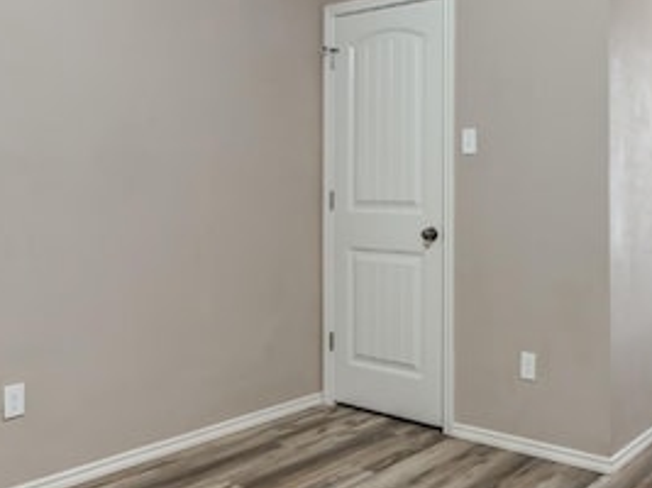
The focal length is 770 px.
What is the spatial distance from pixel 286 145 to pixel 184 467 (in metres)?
1.57

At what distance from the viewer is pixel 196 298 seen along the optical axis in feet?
11.8

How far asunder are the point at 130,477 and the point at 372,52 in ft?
7.25

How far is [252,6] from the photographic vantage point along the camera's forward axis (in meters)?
3.75

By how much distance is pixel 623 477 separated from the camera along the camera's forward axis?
302cm

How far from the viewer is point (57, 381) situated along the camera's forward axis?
3201 millimetres

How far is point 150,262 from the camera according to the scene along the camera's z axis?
344 cm

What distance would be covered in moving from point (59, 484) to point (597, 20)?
110 inches

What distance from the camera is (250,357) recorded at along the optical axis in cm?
384

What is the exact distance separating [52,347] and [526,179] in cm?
201

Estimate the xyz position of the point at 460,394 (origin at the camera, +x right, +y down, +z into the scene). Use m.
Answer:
(0.64, 0.70, 3.59)

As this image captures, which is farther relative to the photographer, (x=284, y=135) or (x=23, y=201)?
(x=284, y=135)

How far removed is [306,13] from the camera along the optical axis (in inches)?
158

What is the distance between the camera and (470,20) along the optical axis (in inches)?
135

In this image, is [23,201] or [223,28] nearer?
[23,201]

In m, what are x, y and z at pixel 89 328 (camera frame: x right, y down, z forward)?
(-0.91, 0.32, 3.28)

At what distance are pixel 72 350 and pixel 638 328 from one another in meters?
2.35

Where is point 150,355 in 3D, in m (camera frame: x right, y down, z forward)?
(-0.72, 0.46, 3.47)

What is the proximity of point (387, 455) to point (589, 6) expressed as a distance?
6.91 ft

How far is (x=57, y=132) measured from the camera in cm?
313
